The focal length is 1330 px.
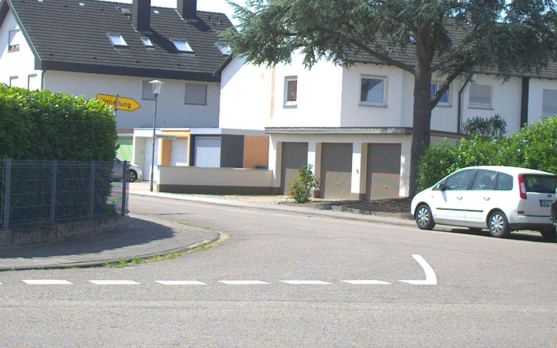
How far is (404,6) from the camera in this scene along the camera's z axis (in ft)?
127

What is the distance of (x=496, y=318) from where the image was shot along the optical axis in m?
12.4

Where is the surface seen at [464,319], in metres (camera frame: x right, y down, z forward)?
(1.70, 1.32, 12.23)

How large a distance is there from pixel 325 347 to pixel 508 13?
3132 cm

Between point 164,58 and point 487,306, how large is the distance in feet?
215

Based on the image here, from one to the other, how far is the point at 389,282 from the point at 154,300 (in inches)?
149

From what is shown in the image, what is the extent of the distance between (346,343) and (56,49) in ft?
218

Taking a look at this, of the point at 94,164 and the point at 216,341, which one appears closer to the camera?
the point at 216,341

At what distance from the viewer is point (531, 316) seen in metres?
12.7

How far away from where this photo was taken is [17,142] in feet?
66.5

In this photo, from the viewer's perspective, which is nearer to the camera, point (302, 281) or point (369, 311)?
point (369, 311)

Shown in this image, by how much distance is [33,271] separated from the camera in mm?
16305

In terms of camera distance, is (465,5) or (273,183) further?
(273,183)

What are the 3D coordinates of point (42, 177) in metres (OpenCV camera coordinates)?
(-3.79, 0.06, 21.25)

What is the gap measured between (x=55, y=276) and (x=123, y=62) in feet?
201

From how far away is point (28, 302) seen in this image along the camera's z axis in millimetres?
12200

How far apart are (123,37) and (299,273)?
207ft

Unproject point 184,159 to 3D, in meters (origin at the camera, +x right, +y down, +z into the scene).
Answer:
(-4.39, -0.68, 61.98)

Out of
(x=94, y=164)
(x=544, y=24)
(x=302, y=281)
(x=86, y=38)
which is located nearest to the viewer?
(x=302, y=281)

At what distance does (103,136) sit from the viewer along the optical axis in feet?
78.1

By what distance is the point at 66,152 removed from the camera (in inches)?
877

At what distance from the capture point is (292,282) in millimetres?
15337

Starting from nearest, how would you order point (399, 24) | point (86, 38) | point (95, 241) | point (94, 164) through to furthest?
point (95, 241) → point (94, 164) → point (399, 24) → point (86, 38)
